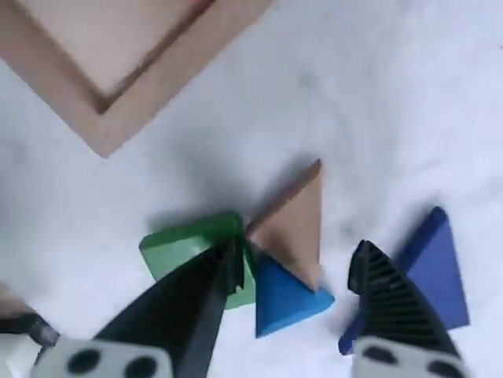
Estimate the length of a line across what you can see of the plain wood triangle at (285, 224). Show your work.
Physical span ≈ 2.4 cm
Endpoints: (248, 224), (320, 225)
Apparent span = √((320 − 248)² + (225 − 224)²) = 72 px
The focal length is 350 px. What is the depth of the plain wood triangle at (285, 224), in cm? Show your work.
Depth = focal length × physical span / apparent span = 350 × 2.4 / 72 = 11.7 cm
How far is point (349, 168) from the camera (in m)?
0.114
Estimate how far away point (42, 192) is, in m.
0.121
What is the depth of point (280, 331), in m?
0.145
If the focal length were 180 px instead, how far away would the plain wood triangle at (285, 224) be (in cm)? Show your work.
Depth = focal length × physical span / apparent span = 180 × 2.4 / 72 = 6.0 cm
